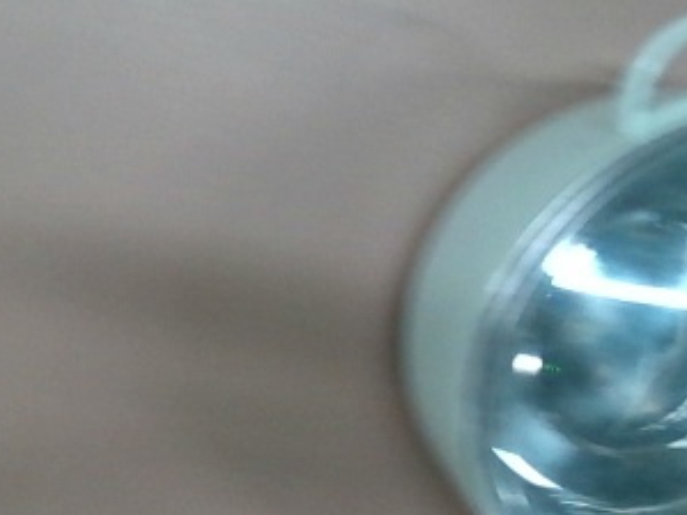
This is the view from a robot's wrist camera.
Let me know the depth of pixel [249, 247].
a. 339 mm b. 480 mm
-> b. 480 mm
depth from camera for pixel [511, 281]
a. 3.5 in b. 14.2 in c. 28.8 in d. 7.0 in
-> b. 14.2 in
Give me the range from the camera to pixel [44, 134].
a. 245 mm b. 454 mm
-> b. 454 mm
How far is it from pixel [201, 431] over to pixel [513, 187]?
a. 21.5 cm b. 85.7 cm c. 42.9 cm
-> a. 21.5 cm
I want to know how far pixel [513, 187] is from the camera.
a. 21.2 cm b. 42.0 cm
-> b. 42.0 cm
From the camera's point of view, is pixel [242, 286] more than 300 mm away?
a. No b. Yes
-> b. Yes
